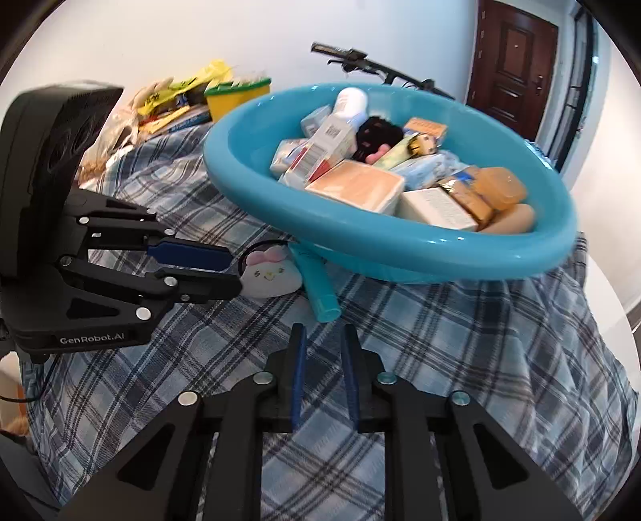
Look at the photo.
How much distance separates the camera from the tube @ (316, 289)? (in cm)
around 17cm
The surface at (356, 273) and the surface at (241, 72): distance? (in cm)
around 86cm
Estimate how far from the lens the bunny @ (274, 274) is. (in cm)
around 17cm
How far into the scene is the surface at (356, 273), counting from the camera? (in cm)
around 20cm
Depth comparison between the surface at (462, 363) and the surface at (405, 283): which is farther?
the surface at (405, 283)
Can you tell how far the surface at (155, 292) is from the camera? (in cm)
around 10cm
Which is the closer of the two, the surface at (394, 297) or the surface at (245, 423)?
the surface at (245, 423)
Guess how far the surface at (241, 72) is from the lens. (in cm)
around 62cm
